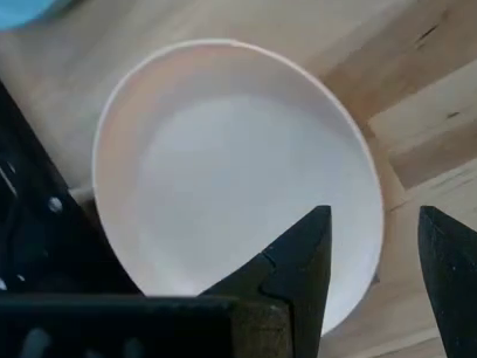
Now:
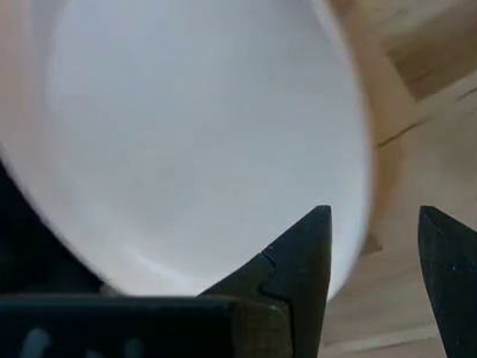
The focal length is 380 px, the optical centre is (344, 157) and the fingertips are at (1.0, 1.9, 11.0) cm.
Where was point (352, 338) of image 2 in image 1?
[357, 350]
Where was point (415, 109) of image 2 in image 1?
[404, 194]
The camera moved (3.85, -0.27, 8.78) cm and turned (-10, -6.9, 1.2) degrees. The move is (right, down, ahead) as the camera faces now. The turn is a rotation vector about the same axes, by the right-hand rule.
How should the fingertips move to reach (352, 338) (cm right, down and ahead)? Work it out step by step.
Same point in image 1: (357, 350)
Lens distortion: small
Without the rotation = (357, 350) rotated by (10, 6.9, -1.2) degrees = (404, 274)
Shift in y = 274 - 338 = -64 px
Pixels from centre = 274 - 157 = 117 px
Depth = (focal length * move down - pixels from centre * move ahead) / shift = (380 * (-0.27) - 117 * 8.78) / (-64) = (-102.6 - 1027.26) / (-64) = -1129.86 / (-64) = 17.7 cm
Right of the camera = (x - centre x) * depth / focal length = (352 - 344) * 17.7 / 380 = 0.4 cm
Down from the camera = (y - centre y) * depth / focal length = (338 - 157) * 17.7 / 380 = 8.4 cm
From the fingertips = (right, down, depth) - fingertips = (0.4, 8.4, 17.7) - (1.0, 1.9, 11.0) = (-0.6, 6.5, 6.7) cm
Between the fingers? no
